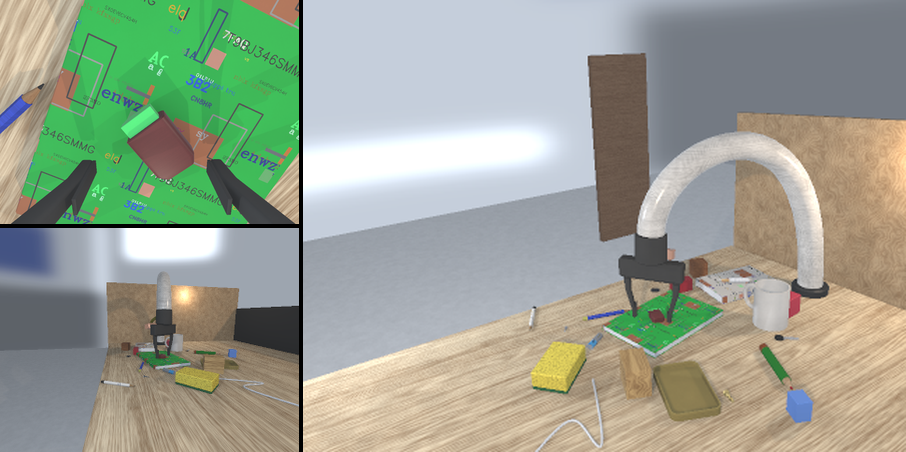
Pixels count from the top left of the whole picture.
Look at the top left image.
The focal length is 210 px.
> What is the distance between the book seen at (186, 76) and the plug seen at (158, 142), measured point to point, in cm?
4.5 cm
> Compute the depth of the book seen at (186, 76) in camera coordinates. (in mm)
129 mm
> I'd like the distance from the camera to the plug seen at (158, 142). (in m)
0.124 m
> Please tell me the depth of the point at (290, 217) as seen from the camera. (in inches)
6.8 in
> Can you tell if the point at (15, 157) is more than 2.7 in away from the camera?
yep
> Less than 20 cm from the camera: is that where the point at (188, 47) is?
yep
